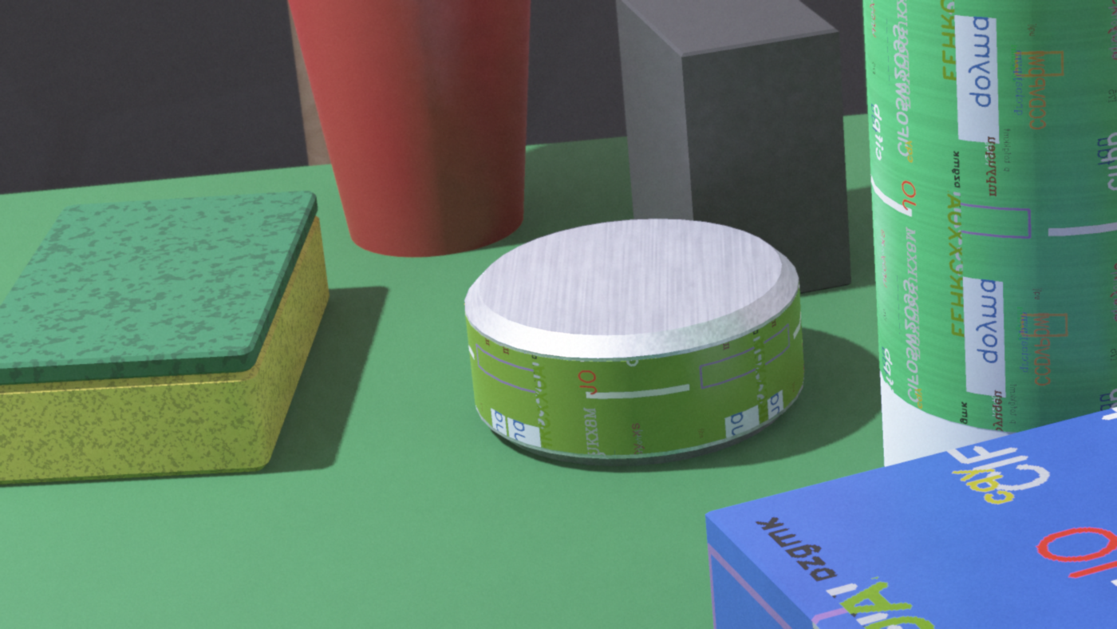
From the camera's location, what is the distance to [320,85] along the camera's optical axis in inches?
31.13

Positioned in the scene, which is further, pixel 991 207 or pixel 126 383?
pixel 126 383

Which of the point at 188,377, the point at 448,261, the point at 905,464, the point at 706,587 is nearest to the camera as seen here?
the point at 905,464

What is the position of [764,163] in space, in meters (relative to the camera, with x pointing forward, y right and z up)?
(0.733, 0.056, 0.041)

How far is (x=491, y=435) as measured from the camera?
0.68 m

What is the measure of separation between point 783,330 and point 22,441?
0.19 metres

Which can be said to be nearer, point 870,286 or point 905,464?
point 905,464

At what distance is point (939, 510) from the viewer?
0.52 metres

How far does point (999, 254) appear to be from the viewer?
0.55 meters

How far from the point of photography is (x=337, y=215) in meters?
0.84

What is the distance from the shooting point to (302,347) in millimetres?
730

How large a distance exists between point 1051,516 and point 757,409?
159 millimetres

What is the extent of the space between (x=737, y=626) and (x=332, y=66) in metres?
0.31

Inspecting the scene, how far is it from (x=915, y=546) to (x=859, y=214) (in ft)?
1.01

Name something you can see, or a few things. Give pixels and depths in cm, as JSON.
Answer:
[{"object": "box", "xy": [740, 124], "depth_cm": 72.7}, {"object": "can", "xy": [635, 342], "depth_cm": 64.6}]

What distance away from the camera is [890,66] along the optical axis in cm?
55.8

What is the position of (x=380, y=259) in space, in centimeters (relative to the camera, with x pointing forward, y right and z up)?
(80.4, -5.3, 1.6)

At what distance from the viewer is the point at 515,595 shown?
60.6cm
